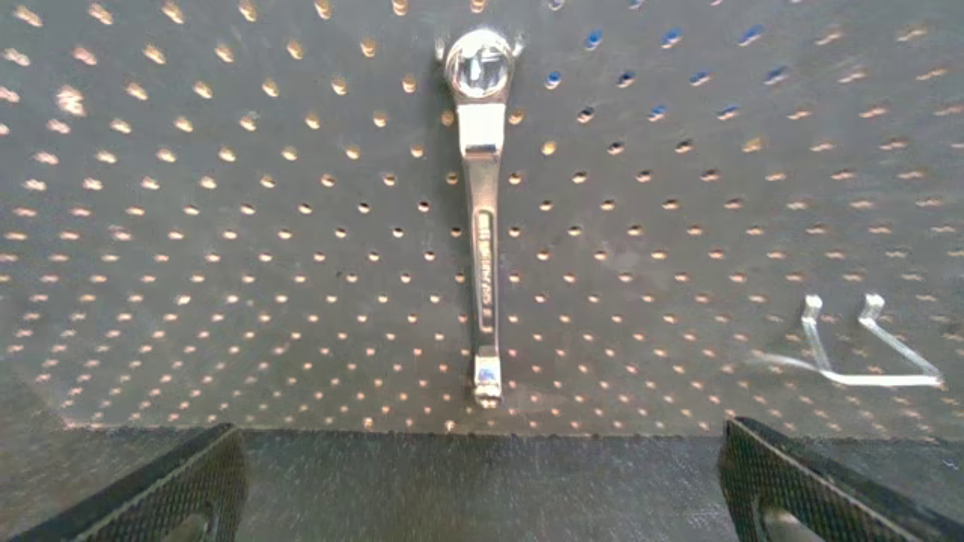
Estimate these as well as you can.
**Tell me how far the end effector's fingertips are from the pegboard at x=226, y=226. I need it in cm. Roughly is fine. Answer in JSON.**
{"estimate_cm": 18}

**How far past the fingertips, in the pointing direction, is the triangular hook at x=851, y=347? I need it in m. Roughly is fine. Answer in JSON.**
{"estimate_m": 0.15}

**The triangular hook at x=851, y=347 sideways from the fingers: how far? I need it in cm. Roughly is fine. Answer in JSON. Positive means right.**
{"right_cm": 19}

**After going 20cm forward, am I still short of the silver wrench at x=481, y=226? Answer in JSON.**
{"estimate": false}

